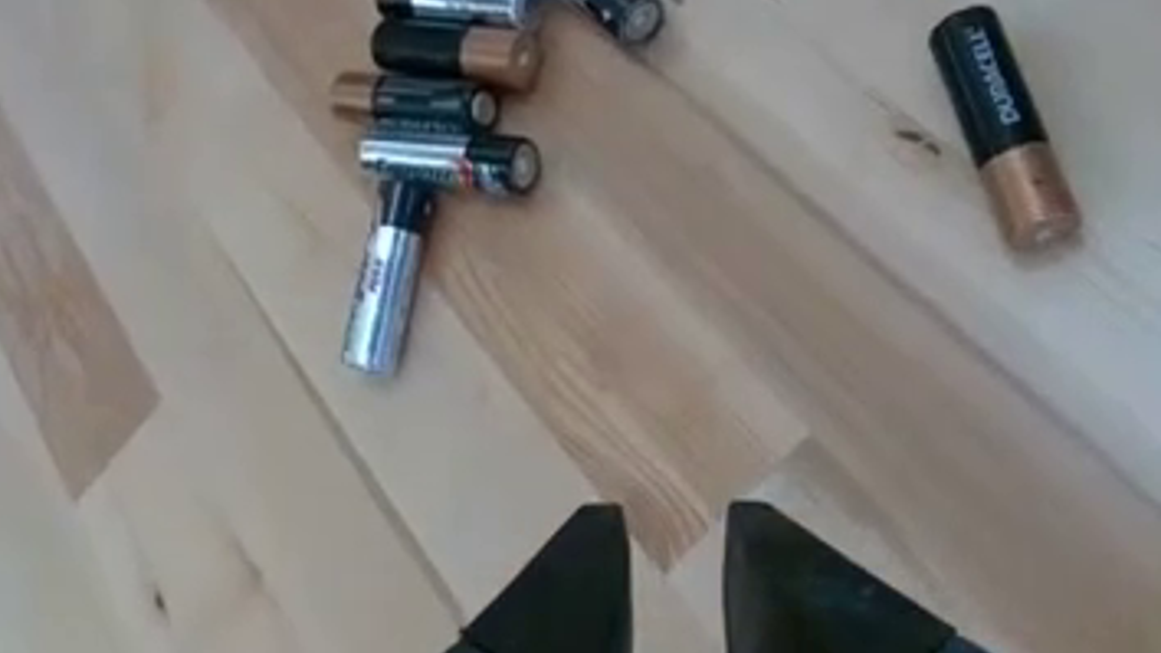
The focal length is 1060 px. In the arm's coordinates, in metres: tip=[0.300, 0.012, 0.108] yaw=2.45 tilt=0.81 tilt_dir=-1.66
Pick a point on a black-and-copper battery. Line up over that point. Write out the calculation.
Black-and-copper battery: at (969, 47)
Going straight down, the gripper lands at: (922, 616)
Error right in the image: about 0.022 m
Error up in the image: about 0.107 m
Image right, in the arm's axes = (cos(yaw), sin(yaw)) = (cos(2.45), sin(2.45)) = (-0.770, 0.638)
Image up, in the arm's axes = (-sin(yaw), cos(yaw)) = (-0.638, -0.770)
Move = error right * image right + error up * image up = 0.022 * (-0.770, 0.638) + 0.107 * (-0.638, -0.770) = (-0.085, -0.068) m
New position = tip + move = (0.300, 0.012) + (-0.085, -0.068) = (0.215, -0.056) m
Distance to move = sqrt((-0.085)^2 + (-0.068)^2) = 0.109 m
Already lined up (within 0.02 m)? 0.109 >= 0.02, so no
